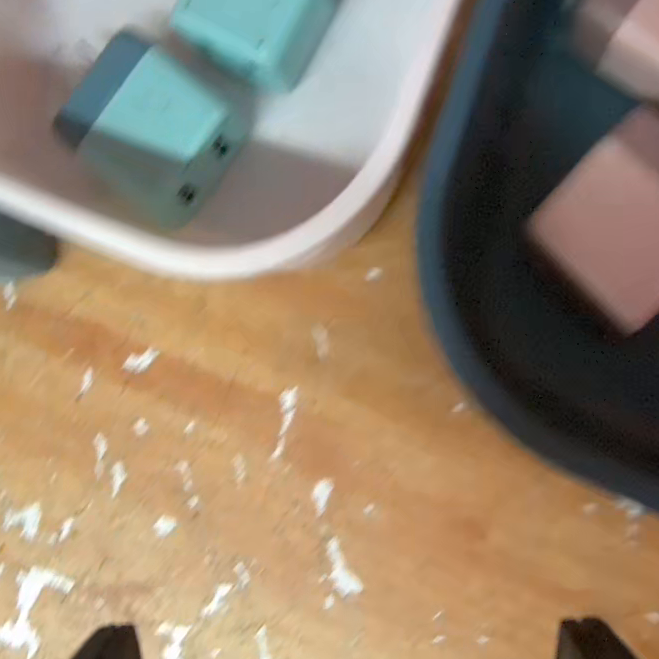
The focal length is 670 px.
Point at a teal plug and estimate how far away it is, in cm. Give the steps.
Location: (157, 134)
Edge pixels: (108, 185), (194, 75)
Apparent size = sqrt((194 - 108)^2 + (185 - 75)^2) = 140 px
Real size: about 4.1 cm
Depth = focal length * real size / apparent size = 670 * 4.1 / 140 = 19.6 cm
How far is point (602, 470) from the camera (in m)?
0.14
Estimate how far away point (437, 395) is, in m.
0.21
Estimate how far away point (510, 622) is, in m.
0.19
